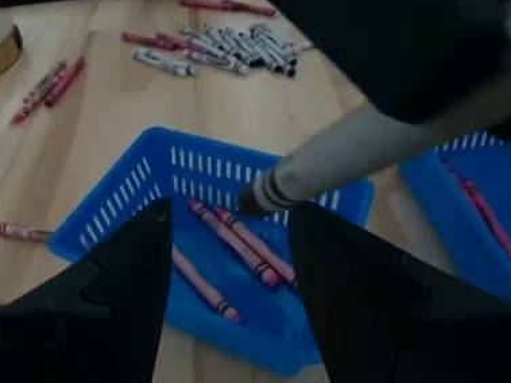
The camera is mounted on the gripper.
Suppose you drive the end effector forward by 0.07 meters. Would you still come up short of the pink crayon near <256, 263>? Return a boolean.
True
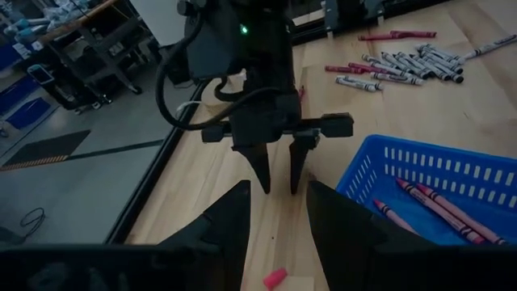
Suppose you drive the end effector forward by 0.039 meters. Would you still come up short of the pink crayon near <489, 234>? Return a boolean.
True
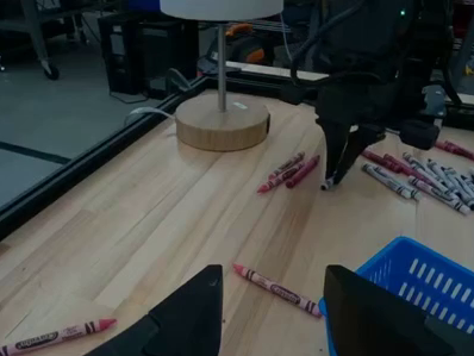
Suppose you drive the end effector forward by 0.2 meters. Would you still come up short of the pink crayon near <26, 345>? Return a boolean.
False
